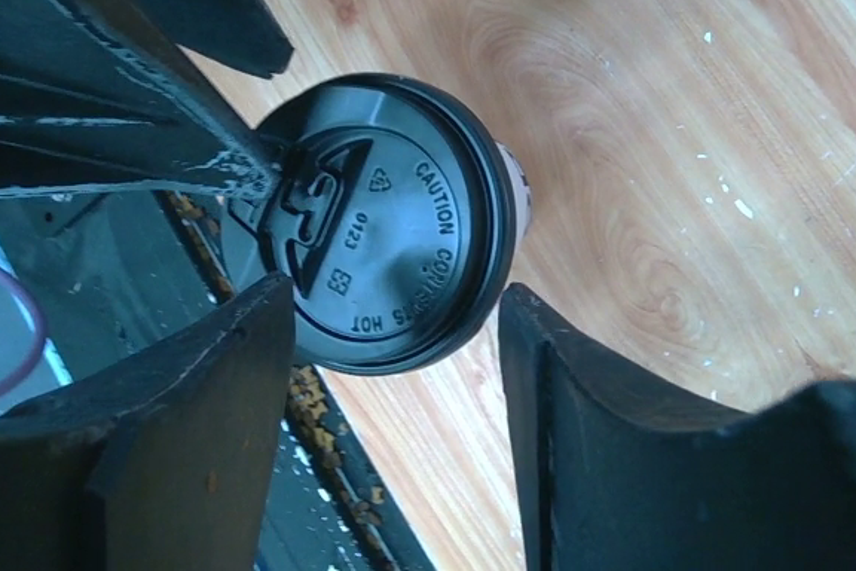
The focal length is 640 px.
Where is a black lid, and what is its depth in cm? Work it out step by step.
Pixel: (385, 220)
Opposite edges: (319, 363), (427, 86)
Size in the image = √((427 − 319)² + (363 − 86)²) = 297 px
True size ≈ 8.5 cm
Depth = focal length × true size / size in the image = 640 × 8.5 / 297 = 18.3 cm
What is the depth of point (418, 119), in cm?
17.2
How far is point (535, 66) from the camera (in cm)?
27.9
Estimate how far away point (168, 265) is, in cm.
35.6
